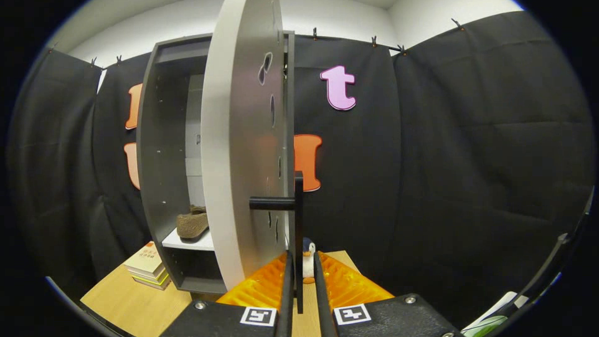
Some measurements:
So how much further back is the shoe cabinet at [169, 142] than the point at [203, 243], then? Answer: Roughly 0.071 m
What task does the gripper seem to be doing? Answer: Opening or closing a cabinet door
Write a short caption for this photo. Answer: A gripper reaches toward the open door of a grey cabinet in a space hung with black curtains.
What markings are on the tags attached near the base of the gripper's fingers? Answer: The tags are white with blocky black markings, like printed fiducial markers.
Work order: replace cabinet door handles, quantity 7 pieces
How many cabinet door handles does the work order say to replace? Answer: The work order says to replace 7 pieces.
Which is the closer of the two, the spot at pixel [319, 27] or the spot at pixel [374, 268]? Answer: The spot at pixel [319, 27]
